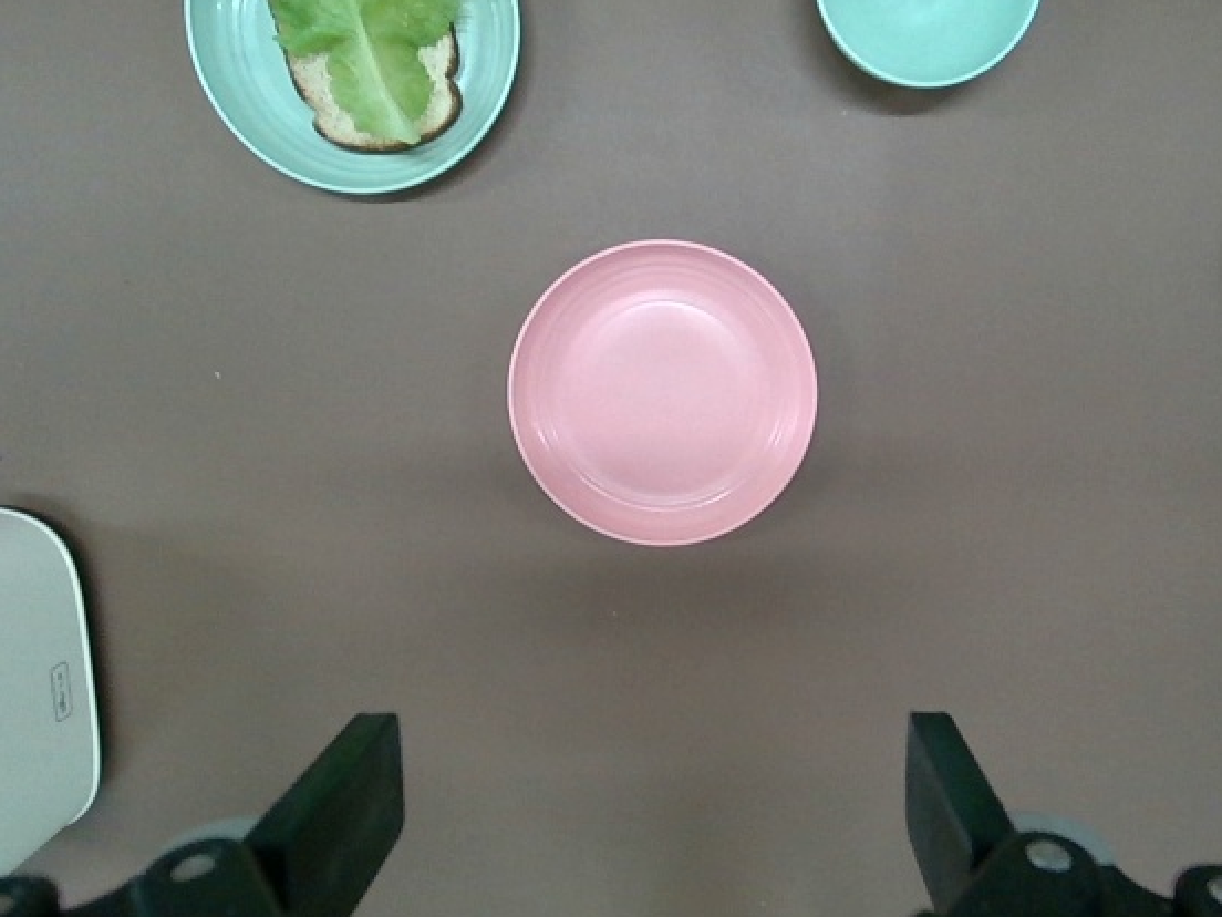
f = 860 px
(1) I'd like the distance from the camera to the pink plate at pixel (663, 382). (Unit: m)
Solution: 0.575 meters.
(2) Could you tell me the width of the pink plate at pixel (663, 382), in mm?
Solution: 197 millimeters.
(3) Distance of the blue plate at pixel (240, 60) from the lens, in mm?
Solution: 529 millimeters.
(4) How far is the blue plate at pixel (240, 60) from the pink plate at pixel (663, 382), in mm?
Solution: 331 millimeters.
